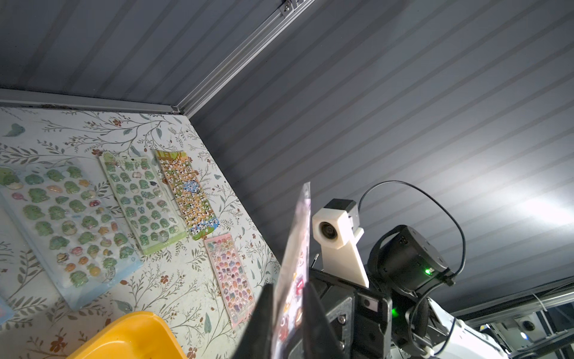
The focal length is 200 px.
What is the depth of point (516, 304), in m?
0.582
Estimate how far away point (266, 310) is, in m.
0.069
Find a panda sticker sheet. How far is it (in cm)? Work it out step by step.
Pixel: (198, 213)
Edge pixels: (171, 152), (207, 234)
Size in pixels = sqrt((207 - 171)**2 + (234 - 152)**2) = 90 px
Actual size ~ 21.8 cm
Distance from the camera = focal length * actual size / size in pixels = 200 * 21.8 / 90 = 48.4 cm
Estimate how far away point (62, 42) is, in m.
0.306
